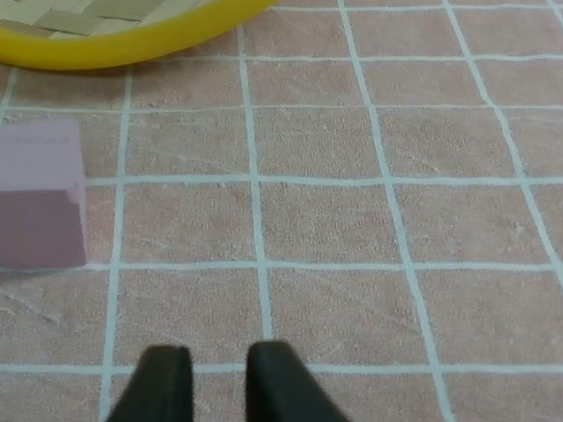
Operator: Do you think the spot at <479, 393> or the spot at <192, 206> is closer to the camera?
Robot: the spot at <479, 393>
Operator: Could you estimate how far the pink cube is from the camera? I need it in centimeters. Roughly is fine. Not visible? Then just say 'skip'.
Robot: ~26 centimeters
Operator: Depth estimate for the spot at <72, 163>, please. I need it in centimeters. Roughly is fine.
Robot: ~27 centimeters
